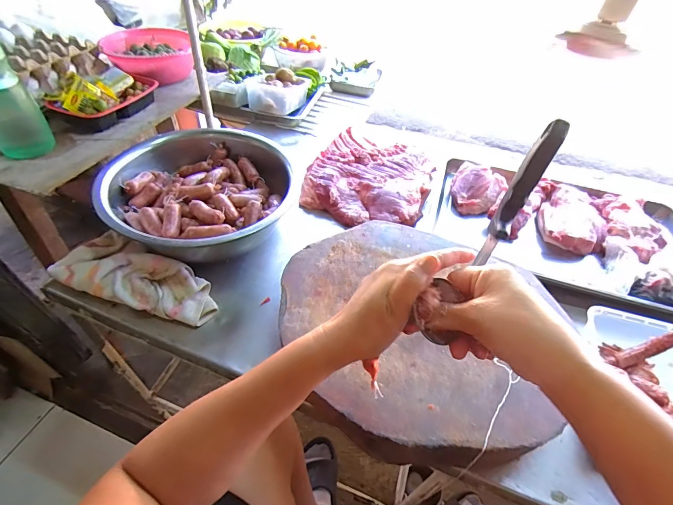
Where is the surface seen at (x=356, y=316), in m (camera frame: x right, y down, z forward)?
(0.017, 0.055, 0.297)

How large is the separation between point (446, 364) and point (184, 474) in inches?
13.53

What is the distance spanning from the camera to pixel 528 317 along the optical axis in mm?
255

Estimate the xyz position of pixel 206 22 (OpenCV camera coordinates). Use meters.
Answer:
(-0.529, -0.934, 1.421)

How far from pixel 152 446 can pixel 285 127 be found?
968mm

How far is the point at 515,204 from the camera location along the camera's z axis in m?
0.39

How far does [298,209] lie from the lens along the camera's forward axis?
848 millimetres

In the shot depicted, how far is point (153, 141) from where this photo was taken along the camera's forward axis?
0.75 metres

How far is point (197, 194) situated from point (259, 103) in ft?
1.71

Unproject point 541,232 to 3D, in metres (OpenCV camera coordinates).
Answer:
(0.476, -0.047, 0.811)

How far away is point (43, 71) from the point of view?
2.380 ft

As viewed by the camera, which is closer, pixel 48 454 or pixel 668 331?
pixel 668 331

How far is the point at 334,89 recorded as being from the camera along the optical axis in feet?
4.30

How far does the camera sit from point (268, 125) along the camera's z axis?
1.09m

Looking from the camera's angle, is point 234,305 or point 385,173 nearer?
point 234,305

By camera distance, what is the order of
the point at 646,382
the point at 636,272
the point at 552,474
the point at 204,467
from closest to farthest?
1. the point at 204,467
2. the point at 552,474
3. the point at 646,382
4. the point at 636,272

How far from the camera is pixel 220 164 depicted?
0.82m

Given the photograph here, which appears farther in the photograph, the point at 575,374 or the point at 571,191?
the point at 571,191

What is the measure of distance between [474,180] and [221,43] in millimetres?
1010

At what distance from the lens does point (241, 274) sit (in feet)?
2.28

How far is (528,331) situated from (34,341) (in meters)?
1.23

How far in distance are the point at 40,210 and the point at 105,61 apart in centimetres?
38.6

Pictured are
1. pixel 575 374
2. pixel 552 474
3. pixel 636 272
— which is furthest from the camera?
pixel 636 272
